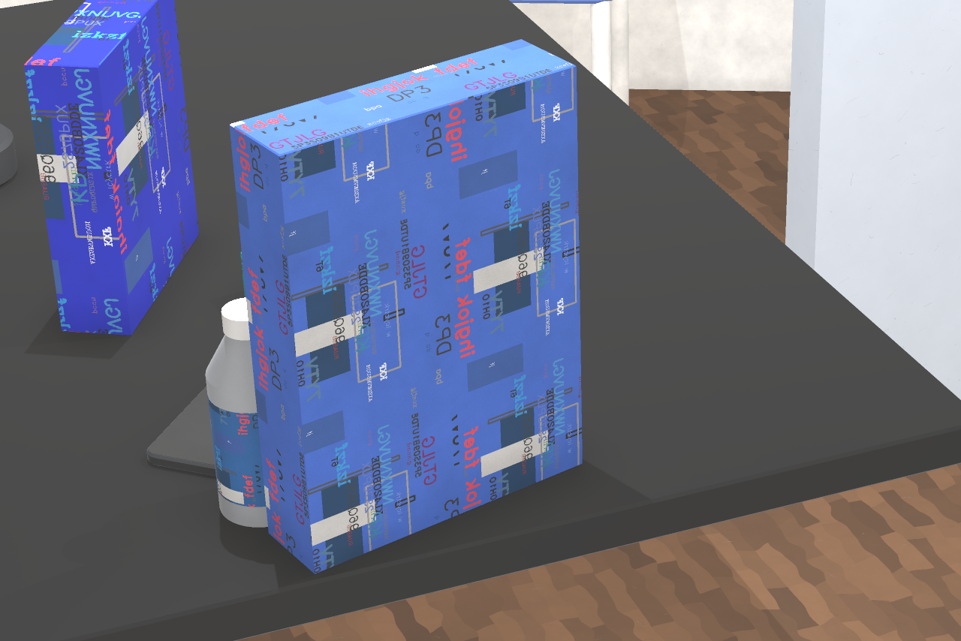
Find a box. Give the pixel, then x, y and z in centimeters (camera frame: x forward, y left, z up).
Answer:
(412,296), at (129.0, 3.9, 1.4)

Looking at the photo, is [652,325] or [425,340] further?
[652,325]

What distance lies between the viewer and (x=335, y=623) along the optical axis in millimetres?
2571

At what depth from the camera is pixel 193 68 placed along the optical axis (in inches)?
80.35

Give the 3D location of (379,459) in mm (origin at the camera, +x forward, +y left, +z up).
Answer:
(1323, 60, -83)

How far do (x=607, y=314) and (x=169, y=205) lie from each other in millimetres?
339

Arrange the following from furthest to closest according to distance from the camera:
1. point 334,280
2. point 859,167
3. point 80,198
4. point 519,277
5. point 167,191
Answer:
point 859,167 > point 167,191 > point 80,198 > point 519,277 > point 334,280

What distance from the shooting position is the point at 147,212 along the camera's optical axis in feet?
5.297

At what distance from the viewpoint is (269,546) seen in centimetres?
135.7

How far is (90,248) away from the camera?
156.8 cm

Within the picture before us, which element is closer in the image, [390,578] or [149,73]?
[390,578]

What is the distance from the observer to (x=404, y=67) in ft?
6.643

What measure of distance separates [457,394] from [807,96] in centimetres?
135.7

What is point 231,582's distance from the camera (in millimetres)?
1325

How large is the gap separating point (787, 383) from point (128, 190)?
479 millimetres

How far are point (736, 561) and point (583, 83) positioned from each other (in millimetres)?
864

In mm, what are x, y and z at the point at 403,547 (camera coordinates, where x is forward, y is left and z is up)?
(1350, 47, -137)

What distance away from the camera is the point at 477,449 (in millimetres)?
1366
